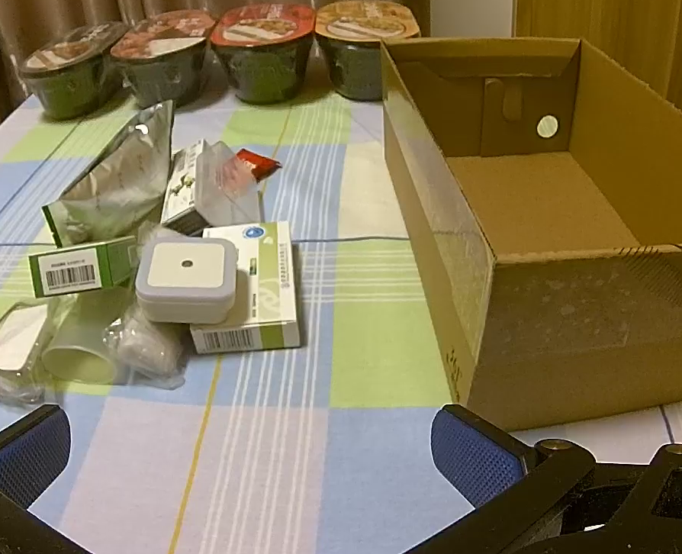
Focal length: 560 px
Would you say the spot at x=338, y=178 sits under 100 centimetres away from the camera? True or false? true
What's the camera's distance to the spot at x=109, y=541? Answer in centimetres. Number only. 27
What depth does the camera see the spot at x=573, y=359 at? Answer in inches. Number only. 11
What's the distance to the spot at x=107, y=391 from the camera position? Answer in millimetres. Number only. 353
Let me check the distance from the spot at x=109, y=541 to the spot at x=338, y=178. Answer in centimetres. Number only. 38
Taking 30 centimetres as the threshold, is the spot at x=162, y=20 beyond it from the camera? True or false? true
